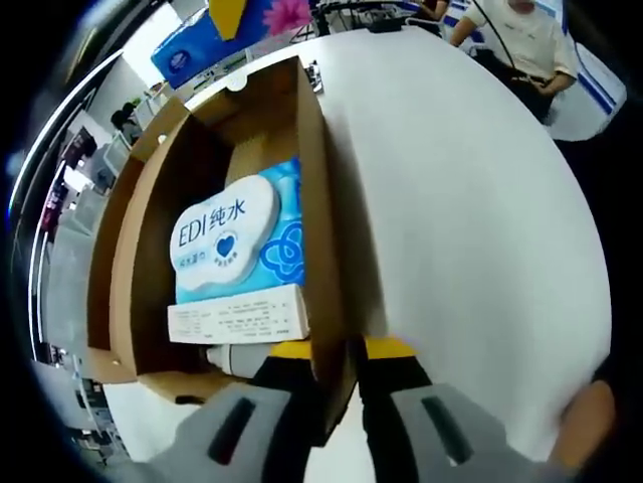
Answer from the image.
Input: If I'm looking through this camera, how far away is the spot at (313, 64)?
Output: 31.4 cm.
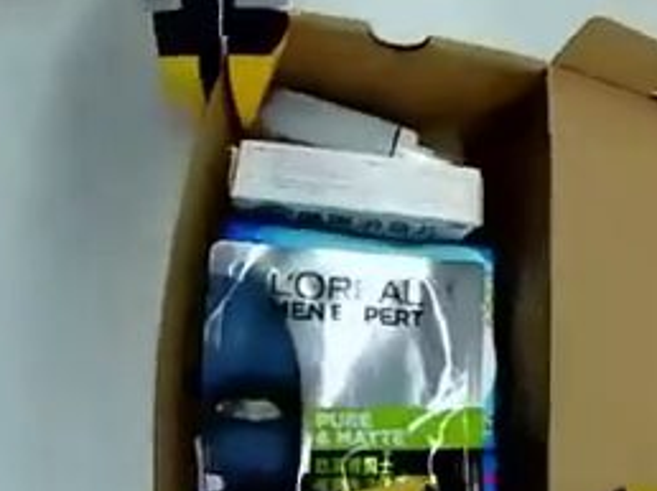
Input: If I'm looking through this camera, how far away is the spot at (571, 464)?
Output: 19.4 cm.
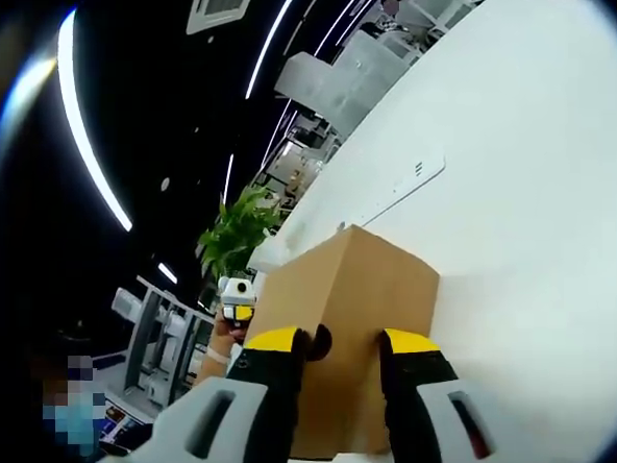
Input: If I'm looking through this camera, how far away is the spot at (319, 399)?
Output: 9.0 cm.
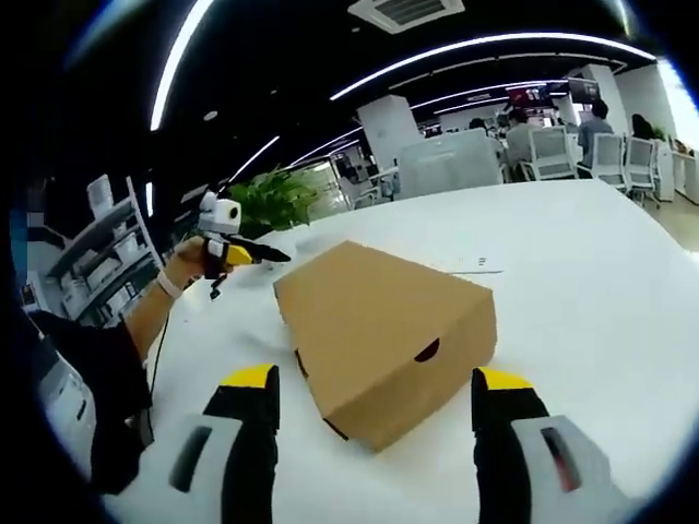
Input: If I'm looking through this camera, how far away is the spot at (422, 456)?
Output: 14.2 cm.
